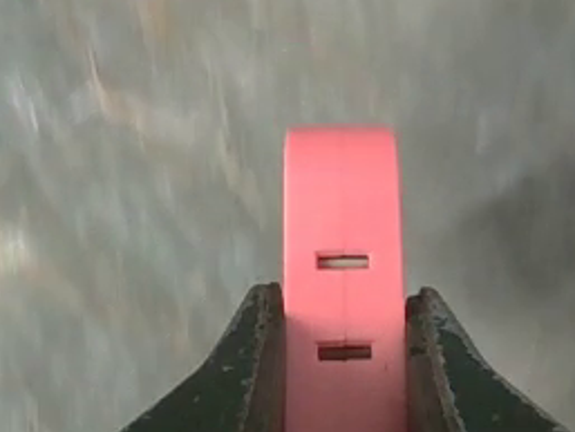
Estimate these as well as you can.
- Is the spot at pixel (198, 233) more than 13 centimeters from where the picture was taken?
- yes
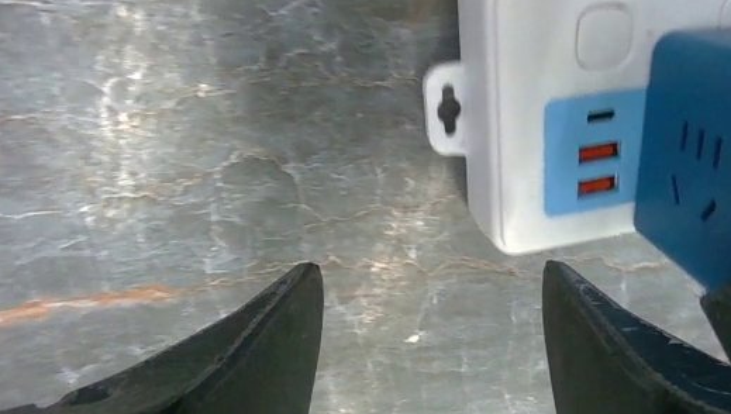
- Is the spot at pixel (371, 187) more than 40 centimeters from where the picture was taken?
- no
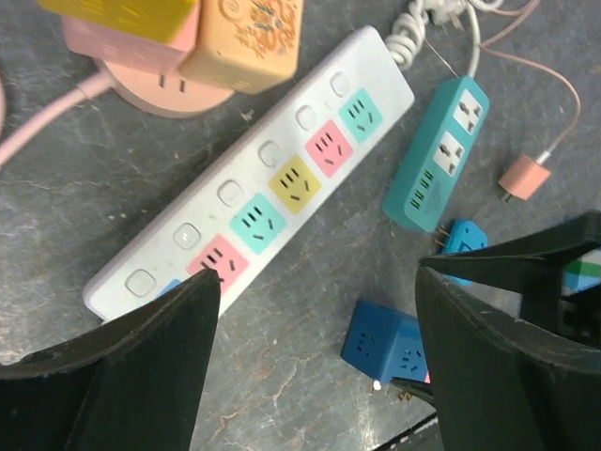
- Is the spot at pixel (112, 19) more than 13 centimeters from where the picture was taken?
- yes
